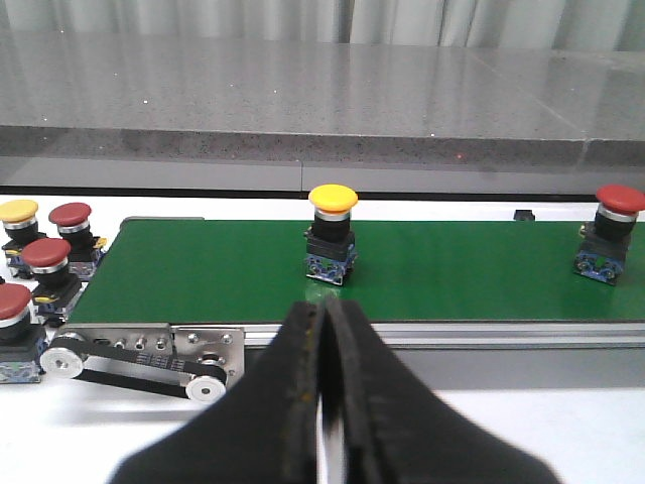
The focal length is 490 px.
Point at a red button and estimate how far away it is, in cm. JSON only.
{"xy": [45, 252], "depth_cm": 41.9}
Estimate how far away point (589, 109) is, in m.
0.767
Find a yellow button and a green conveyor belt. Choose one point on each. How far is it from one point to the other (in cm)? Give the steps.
Yellow button: pixel (335, 199), depth ≈ 37.5 cm
Green conveyor belt: pixel (173, 271), depth ≈ 41.0 cm
Gap across the image ≈ 14.5 cm
Depth gap = 41.0 − 37.5 = 3.5 cm
Distance = √(gap across the image² + depth gap²) = √(14.5² + 3.5²) = 14.9 cm
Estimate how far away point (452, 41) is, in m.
1.191
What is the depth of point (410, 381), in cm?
8.0
